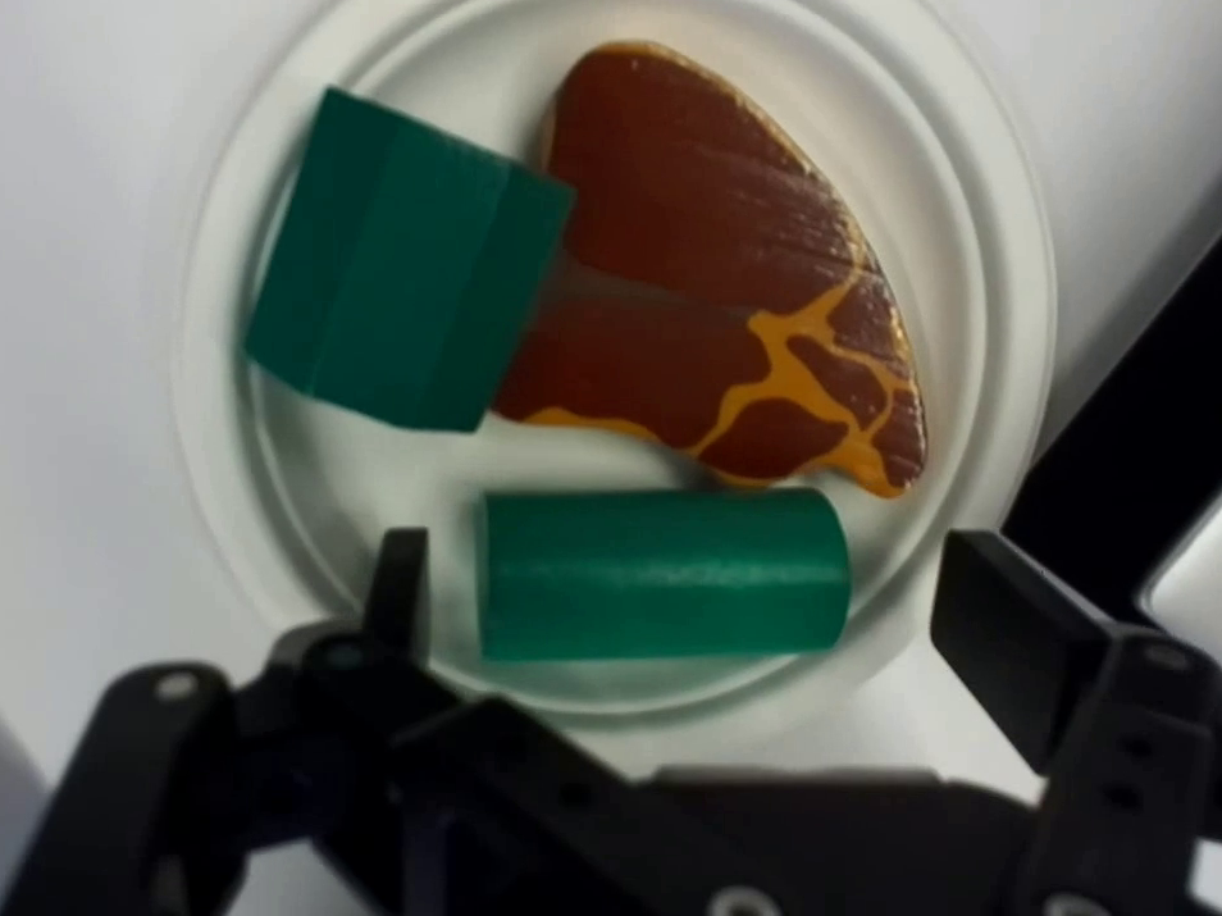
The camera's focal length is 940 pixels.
Input: how long is the thing, the green cylinder block located at (664, 574)
A rough figure will do. Use a full sentence.
Output: The actual length of the green cylinder block located at (664, 574) is close to 7 cm.
Input: From this photo, how wide is the green cylinder block located at (664, 574)? A rough figure will do. Use a full sentence.
Output: Edge to edge, the green cylinder block located at (664, 574) spans 3 cm.
Input: The white plate located at (1017, 237) and the faceted green block located at (411, 263): distance? A rough figure will do. Use a full sentence.
Output: The straight-line distance between the white plate and the faceted green block located at (411, 263) is 11 cm.
Input: From where this photo was taken, how far away is the brown toy steak? A rough figure will do. Use a full sentence.
Output: From the lens, the brown toy steak is about 16 cm away.
Input: How far does the camera sit from the faceted green block located at (411, 263)? A rough figure will do. Use a full sentence.
Output: The camera is separated from the faceted green block located at (411, 263) by 14 cm.
